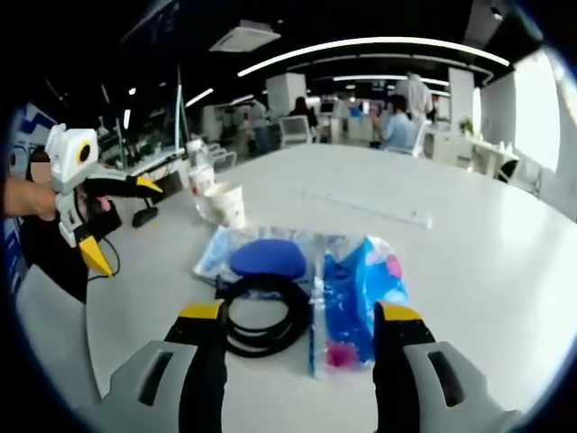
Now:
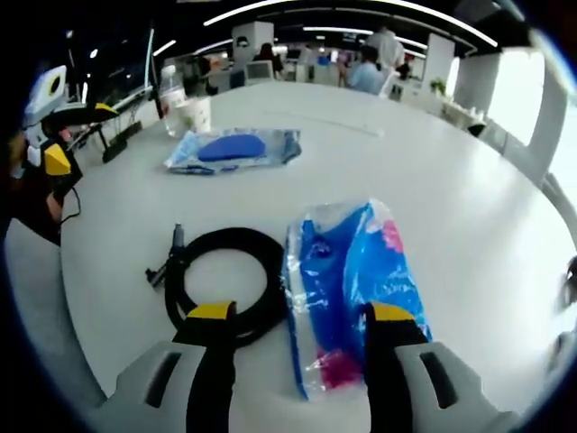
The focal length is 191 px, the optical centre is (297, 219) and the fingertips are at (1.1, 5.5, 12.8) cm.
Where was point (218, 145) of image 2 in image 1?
[253, 253]
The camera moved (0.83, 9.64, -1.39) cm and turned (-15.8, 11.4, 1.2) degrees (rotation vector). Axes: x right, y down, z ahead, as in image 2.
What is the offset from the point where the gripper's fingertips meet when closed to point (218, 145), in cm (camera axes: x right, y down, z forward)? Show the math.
In image 1: (253, 253)
Lens distortion: too large to triangulate
Estimated depth ≈ 27.1 cm
Right of the camera ≈ -12.6 cm
Down from the camera ≈ -11.8 cm
Offset = (right, down, depth) - fingertips = (-12.6, -11.8, 27.1) - (1.1, 5.5, 12.8) = (-13.7, -17.3, 14.3) cm
Is that point where the fingertips would close? no
